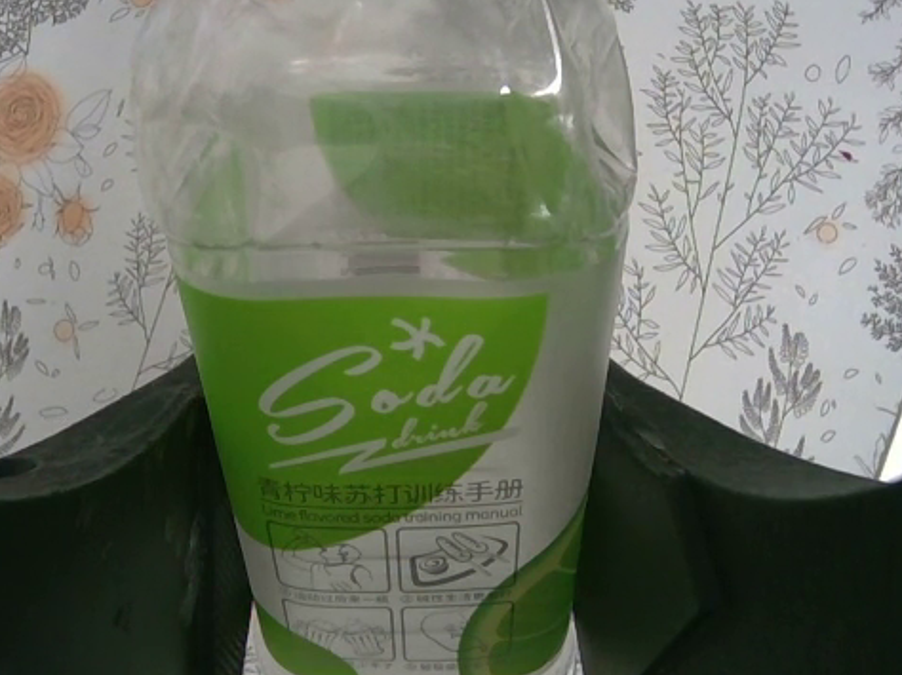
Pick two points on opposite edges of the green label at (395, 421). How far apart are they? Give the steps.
True size ≈ 3.6 cm
Edges: (211, 415), (508, 425)
Apparent size = sqrt((508 - 211)^2 + (425 - 415)^2) = 297 px
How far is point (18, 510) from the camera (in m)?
0.054
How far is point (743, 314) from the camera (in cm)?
28.4
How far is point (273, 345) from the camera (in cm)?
8.0
